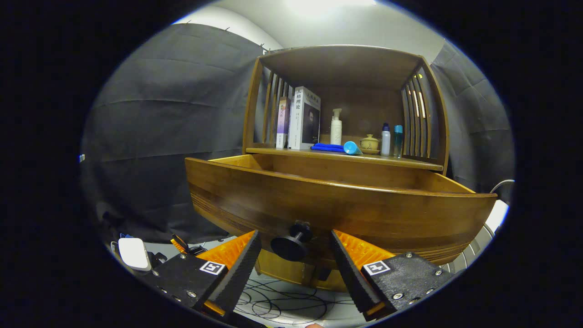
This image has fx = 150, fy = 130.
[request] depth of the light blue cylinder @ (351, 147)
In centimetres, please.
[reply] About 32.6 centimetres
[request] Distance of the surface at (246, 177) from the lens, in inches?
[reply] About 6.6 inches
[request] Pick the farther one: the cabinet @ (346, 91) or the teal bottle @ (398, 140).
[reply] The cabinet
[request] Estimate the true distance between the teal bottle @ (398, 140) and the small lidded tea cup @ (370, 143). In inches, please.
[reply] About 5.2 inches
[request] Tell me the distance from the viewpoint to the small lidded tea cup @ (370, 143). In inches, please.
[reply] About 19.4 inches
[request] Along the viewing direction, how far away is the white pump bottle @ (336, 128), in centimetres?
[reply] About 55.7 centimetres
